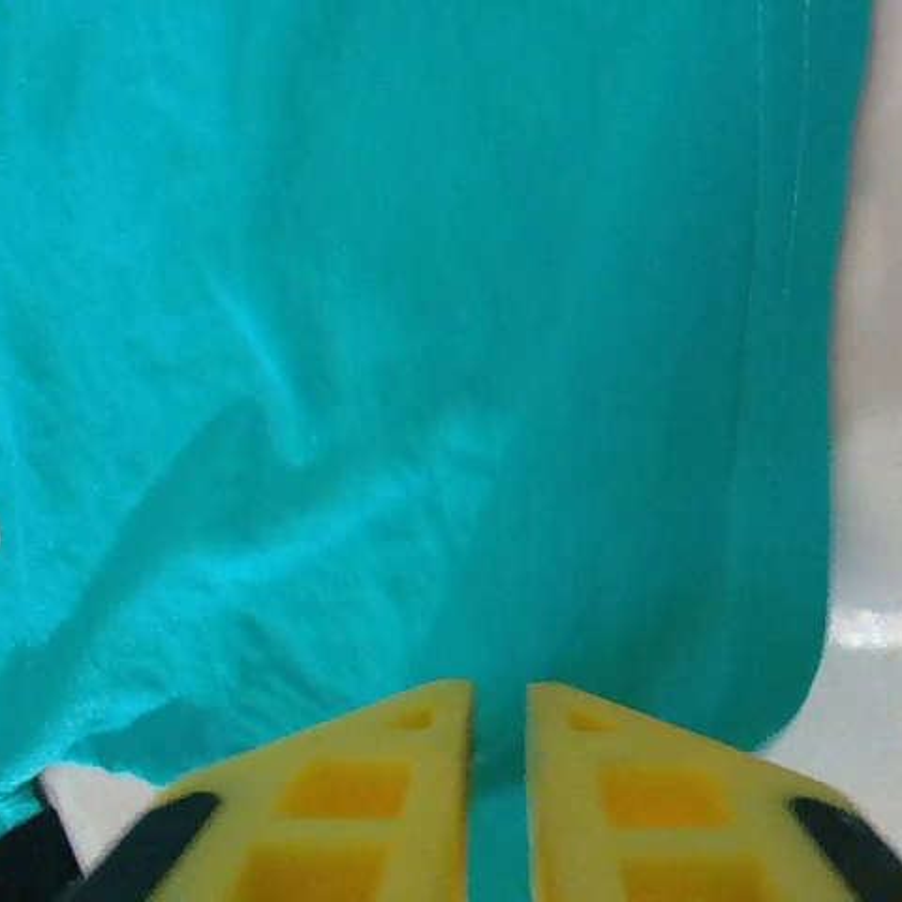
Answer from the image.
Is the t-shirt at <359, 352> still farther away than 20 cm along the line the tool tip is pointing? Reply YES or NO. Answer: NO
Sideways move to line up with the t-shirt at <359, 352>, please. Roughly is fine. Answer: left: 0.03 m
